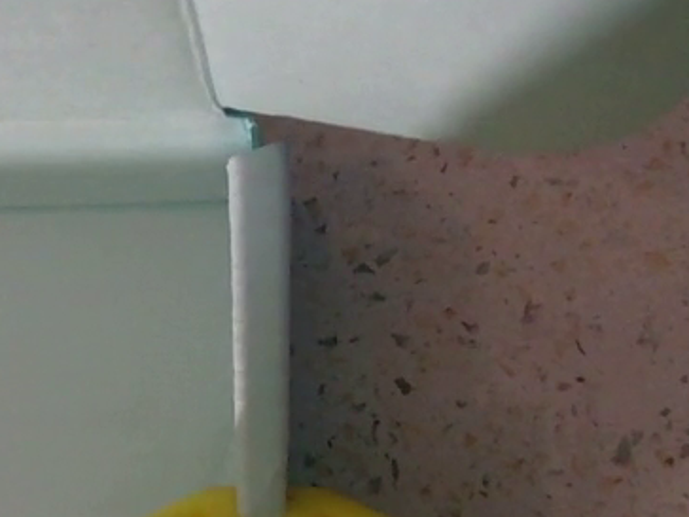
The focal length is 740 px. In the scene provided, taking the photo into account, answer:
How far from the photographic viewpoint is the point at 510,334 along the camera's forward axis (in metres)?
0.122

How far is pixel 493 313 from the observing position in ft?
0.400

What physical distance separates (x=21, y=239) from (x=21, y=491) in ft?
0.144

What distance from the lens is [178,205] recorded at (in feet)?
0.404

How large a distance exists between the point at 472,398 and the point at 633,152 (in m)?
0.046

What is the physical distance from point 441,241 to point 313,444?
0.039 m

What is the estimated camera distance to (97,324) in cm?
12.3

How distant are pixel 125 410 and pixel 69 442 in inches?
0.46

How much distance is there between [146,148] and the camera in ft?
0.364

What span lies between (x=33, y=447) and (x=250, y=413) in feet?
0.195

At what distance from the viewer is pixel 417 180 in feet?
0.405

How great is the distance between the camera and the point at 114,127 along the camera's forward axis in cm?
11.0

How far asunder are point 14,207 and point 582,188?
3.74 inches

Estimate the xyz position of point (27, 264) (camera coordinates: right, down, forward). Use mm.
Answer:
(-55, 1, 124)

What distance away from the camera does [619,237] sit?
12.2cm

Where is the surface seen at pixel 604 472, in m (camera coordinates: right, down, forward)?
(0.040, 0.033, 0.120)

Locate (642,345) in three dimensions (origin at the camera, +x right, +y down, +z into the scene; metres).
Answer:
(0.046, 0.013, 0.121)

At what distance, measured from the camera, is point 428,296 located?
0.123 metres
